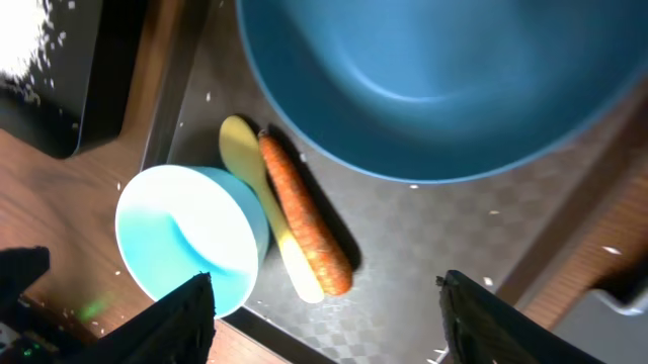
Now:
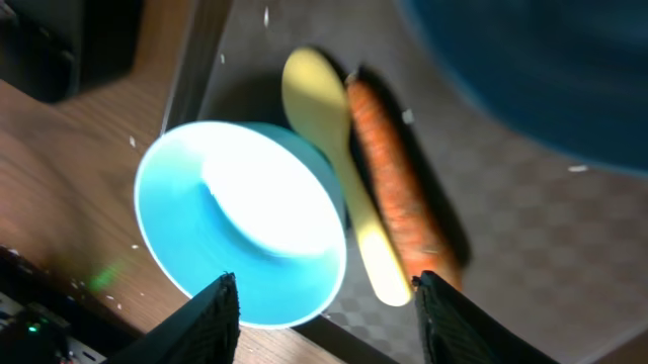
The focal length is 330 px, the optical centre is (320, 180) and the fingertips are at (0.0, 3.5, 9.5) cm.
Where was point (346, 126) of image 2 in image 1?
[263, 166]
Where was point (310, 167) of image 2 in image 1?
[233, 193]
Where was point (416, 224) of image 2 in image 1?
[310, 231]
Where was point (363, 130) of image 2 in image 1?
[270, 167]
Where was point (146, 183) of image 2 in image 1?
[123, 212]
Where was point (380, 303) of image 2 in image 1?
[304, 303]
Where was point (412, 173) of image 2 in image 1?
[306, 194]
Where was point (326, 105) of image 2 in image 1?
[248, 152]
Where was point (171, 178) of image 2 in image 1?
[143, 209]
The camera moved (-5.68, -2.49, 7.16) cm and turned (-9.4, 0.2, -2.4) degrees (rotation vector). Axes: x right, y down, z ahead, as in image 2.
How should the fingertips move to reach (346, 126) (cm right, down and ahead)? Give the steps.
Same point in image 1: (263, 166)
Lens distortion: small
With the camera's turn undone = (263, 166) rotated by (9.4, -0.2, 2.4) degrees = (262, 108)
Parallax in x = 262 - 346 = -84 px
Pixels from centre = 262 - 320 = -58 px
Depth = (focal length * move right - pixels from centre * move ahead) / parallax = (330 * (-5.68) - (-58) * 7.16) / (-84) = (-1874.4 - (-415.28)) / (-84) = -1459.12 / (-84) = 17.4 cm
Right of the camera = (x - centre x) * depth / focal length = (346 - 320) * 17.4 / 330 = 1.4 cm
Down from the camera = (y - centre y) * depth / focal length = (126 - 180) * 17.4 / 330 = -2.8 cm
Offset = (right, down, depth) - fingertips = (1.4, -2.8, 17.4) - (0.0, 3.5, 9.5) = (1.4, -6.3, 7.9) cm
Between the fingers? no
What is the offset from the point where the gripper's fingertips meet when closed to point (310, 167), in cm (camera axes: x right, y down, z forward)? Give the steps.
Same point in image 1: (233, 193)
Lens distortion: small
With the camera's turn undone = (233, 193) rotated by (9.4, -0.2, 2.4) degrees = (232, 135)
Parallax in x = 232 - 310 = -78 px
Pixels from centre = 232 - 320 = -88 px
Depth = (focal length * move right - pixels from centre * move ahead) / parallax = (330 * (-5.68) - (-88) * 7.16) / (-78) = (-1874.4 - (-630.08)) / (-78) = -1244.32 / (-78) = 16.0 cm
Right of the camera = (x - centre x) * depth / focal length = (310 - 320) * 16.0 / 330 = -0.5 cm
Down from the camera = (y - centre y) * depth / focal length = (167 - 180) * 16.0 / 330 = -0.6 cm
Offset = (right, down, depth) - fingertips = (-0.5, -0.6, 16.0) - (0.0, 3.5, 9.5) = (-0.5, -4.1, 6.5) cm
Between the fingers? no
